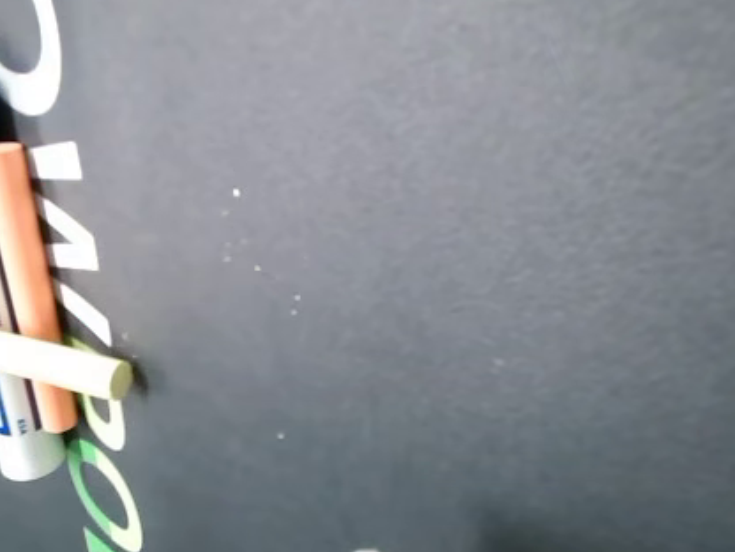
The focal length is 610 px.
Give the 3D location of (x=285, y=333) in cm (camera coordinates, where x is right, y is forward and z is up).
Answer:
(-1.4, 10.6, -1.0)

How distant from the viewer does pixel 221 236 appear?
0.107 m

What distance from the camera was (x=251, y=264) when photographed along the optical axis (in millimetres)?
105

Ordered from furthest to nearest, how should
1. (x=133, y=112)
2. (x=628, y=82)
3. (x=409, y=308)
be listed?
(x=133, y=112), (x=409, y=308), (x=628, y=82)

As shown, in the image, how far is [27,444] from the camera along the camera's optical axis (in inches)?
6.58

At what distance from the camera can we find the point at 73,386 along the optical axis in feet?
0.452

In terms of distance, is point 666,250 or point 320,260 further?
point 320,260

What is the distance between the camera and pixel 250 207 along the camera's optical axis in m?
0.100

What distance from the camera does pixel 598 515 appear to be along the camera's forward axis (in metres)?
0.082

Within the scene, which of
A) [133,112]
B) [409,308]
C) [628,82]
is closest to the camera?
[628,82]

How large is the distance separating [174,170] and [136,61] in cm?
1.9

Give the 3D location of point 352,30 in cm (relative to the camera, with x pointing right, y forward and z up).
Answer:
(-0.2, 7.9, 3.1)

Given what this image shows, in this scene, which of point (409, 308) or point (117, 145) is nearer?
point (409, 308)

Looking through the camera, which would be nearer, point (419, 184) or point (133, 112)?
point (419, 184)

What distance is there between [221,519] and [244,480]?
0.019 m

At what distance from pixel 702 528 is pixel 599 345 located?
0.95 inches

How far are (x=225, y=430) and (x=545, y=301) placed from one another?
0.078m

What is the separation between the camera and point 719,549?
0.074 meters

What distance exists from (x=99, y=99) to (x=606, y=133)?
0.092 m

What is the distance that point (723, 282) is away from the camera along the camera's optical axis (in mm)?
65

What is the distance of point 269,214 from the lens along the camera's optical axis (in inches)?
3.88

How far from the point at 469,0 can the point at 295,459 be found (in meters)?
0.084

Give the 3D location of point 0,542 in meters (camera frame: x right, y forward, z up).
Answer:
(-0.174, 0.276, -0.127)
